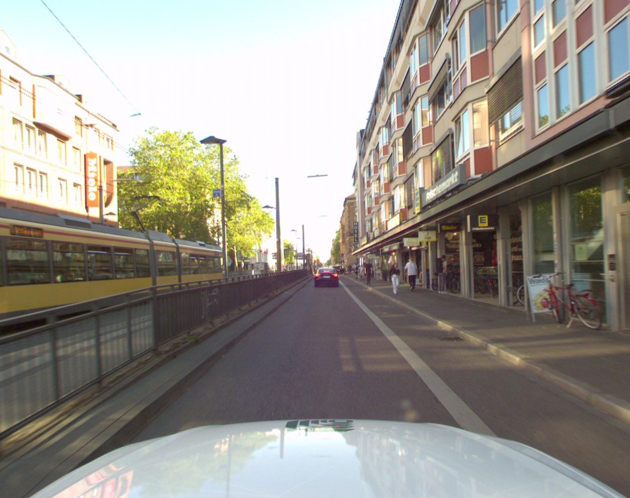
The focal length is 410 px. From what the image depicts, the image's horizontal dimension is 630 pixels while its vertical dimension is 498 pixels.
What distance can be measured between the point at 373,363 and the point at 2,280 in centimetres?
955

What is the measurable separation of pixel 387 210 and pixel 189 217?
31.7 meters

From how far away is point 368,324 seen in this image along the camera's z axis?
11023mm

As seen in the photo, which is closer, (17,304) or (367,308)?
(17,304)

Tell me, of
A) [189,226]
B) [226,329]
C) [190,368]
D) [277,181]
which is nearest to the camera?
[190,368]

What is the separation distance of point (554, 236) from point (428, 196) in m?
7.34

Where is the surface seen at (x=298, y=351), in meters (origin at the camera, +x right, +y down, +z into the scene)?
(-0.29, 1.86, 7.54)

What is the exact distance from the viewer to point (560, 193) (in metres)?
9.29

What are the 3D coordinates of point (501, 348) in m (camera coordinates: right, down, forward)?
(3.21, 1.69, 7.05)

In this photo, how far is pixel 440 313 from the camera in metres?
12.8

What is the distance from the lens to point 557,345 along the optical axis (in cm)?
701

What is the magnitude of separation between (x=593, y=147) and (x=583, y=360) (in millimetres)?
3334

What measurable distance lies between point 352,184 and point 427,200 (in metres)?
50.9

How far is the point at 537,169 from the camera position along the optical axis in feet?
27.7

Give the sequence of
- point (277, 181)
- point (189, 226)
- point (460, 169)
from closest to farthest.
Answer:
1. point (460, 169)
2. point (277, 181)
3. point (189, 226)

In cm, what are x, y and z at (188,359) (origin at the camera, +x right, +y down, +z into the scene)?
(-193, 167, 625)

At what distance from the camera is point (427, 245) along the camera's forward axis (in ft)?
71.0

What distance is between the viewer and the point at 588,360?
589 cm

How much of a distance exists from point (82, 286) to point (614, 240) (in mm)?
14509

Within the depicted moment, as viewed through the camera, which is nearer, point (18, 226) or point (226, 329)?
point (226, 329)

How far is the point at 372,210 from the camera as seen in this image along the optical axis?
46.5 meters

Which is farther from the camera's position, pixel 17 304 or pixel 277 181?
pixel 277 181

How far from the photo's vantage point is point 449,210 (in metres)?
14.2
